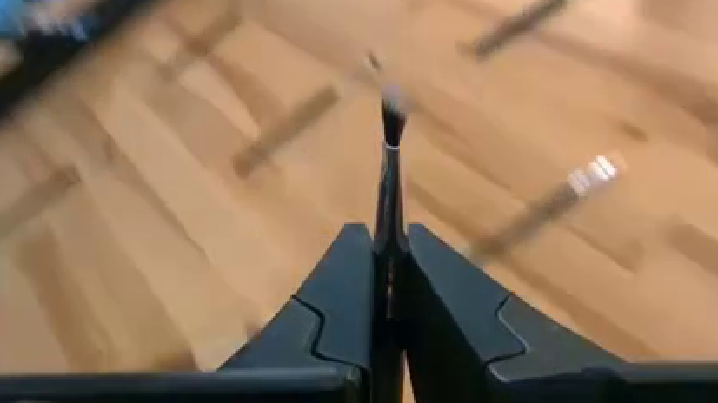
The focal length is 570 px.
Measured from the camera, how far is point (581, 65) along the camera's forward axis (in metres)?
0.414

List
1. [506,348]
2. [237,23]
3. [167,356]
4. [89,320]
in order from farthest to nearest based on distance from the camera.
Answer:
[237,23] → [89,320] → [167,356] → [506,348]

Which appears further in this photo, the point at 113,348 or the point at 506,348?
the point at 113,348

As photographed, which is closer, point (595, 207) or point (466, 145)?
point (595, 207)

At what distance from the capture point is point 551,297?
336 mm

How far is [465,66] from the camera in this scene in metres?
0.446

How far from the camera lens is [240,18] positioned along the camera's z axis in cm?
57.0

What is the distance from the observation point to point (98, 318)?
0.426 metres

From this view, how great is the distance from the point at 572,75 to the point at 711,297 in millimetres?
178

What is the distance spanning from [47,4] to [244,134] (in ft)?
1.357

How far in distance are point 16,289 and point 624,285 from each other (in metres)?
0.457

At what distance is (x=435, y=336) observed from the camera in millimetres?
79

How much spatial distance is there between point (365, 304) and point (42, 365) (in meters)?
0.430

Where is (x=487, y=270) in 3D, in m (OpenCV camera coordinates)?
(0.079, 0.042, 0.356)

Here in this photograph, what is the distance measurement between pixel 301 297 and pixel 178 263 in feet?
1.246

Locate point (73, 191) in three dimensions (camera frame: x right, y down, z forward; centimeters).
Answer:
(-26.0, -0.9, 50.8)

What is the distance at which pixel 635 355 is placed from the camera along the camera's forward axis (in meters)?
0.309

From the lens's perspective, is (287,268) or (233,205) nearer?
(287,268)

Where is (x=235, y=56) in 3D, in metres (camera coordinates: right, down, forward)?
(-0.120, -0.141, 0.539)

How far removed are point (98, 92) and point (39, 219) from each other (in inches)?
5.95

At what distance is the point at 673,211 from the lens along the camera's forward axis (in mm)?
341

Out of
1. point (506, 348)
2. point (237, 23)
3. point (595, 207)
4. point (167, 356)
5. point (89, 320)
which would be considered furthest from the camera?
point (237, 23)

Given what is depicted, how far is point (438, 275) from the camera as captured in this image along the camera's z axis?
3.29 inches
